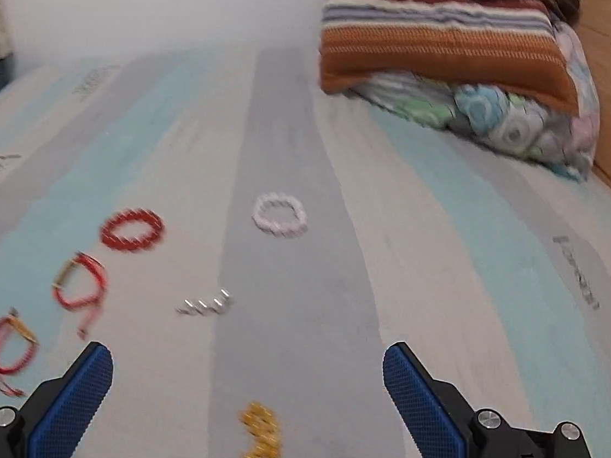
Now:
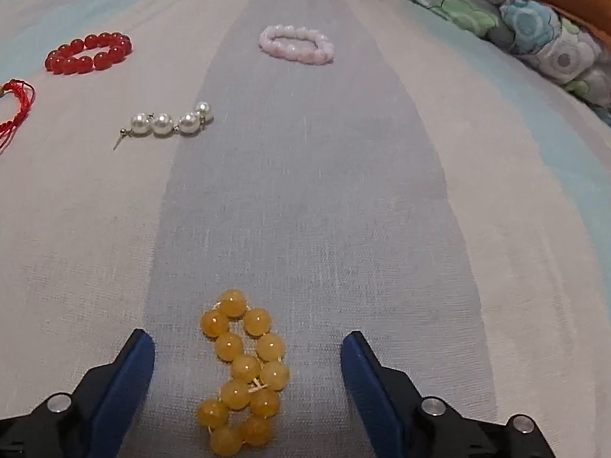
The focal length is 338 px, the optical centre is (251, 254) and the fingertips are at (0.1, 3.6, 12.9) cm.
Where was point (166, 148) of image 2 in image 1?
[208, 322]
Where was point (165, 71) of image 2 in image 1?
[193, 255]
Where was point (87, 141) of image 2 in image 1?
[156, 317]
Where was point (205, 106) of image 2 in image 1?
[226, 293]
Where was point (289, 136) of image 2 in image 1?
[278, 306]
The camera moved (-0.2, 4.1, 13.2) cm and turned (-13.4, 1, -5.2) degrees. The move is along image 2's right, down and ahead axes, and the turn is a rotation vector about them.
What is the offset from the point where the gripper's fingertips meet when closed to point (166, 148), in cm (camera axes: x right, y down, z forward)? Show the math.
Same point in image 1: (208, 322)
Lens distortion: too large to triangulate
Estimated depth ≈ 15.9 cm
Right of the camera ≈ -4.3 cm
Down from the camera ≈ -5.3 cm
Offset = (right, down, depth) − fingertips = (-4.3, -5.3, 15.9) − (0.1, 3.6, 12.9) = (-4.4, -8.9, 3.0) cm
Between the fingers? no
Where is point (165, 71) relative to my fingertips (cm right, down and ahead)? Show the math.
Same point in image 1: (193, 255)
Lens distortion: too large to triangulate
Estimated depth ≈ 20.3 cm
Right of the camera ≈ -6.0 cm
Down from the camera ≈ -12.6 cm
Offset = (right, down, depth) − fingertips = (-6.0, -12.6, 20.3) − (0.1, 3.6, 12.9) = (-6.1, -16.2, 7.4) cm
Between the fingers? no
